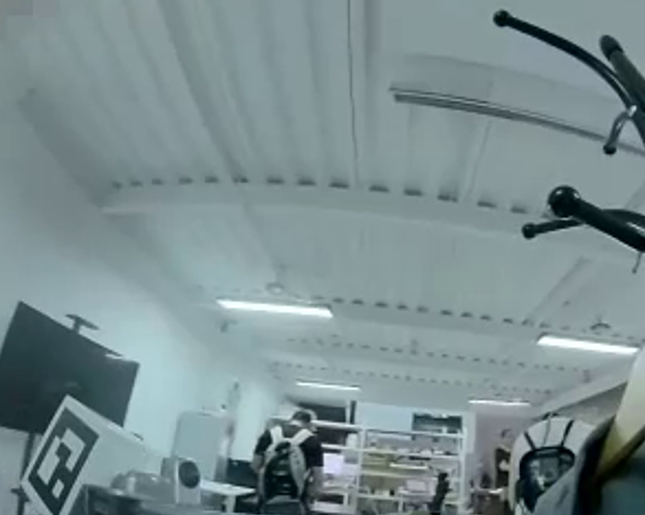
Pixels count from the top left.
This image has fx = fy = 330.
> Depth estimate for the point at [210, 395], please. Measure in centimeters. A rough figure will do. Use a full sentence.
The z-distance from the camera to the point at [210, 395] is 427 cm.
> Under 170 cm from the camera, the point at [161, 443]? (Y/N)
N
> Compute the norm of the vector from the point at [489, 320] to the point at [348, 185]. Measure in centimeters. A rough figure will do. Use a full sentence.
The 3D distance between the point at [489, 320] and the point at [348, 185] comes to 224 cm.
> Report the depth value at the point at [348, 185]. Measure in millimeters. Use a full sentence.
The distance between the lens and the point at [348, 185] is 2394 mm.
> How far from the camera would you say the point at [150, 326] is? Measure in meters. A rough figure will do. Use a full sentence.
Relative to the camera, the point at [150, 326] sits at a depth of 3.42 m.
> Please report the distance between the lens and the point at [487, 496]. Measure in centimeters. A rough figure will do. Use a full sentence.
The camera is separated from the point at [487, 496] by 160 cm.
